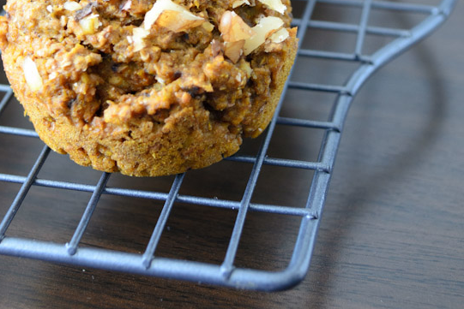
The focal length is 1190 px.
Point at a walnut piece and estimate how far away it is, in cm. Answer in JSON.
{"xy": [173, 17], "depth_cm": 29.7}
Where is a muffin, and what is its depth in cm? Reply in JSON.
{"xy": [147, 42], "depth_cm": 29.7}
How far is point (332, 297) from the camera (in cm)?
29.5
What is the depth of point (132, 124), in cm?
29.2
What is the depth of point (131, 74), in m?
0.298
